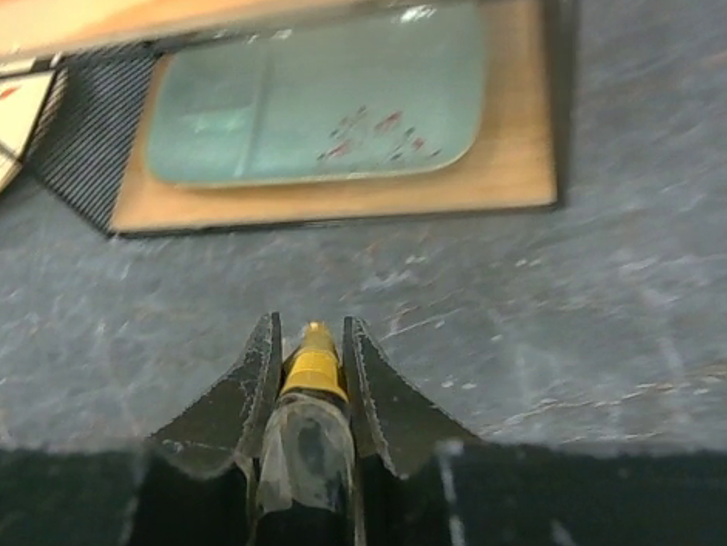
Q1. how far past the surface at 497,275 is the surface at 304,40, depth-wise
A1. 6.5 cm

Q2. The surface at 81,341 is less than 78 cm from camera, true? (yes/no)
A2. yes

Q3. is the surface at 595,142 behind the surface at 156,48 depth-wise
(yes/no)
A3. yes

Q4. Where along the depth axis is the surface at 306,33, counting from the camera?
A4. 40.1 cm

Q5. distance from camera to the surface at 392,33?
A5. 38.1 cm

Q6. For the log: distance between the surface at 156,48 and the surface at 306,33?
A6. 17.3 cm

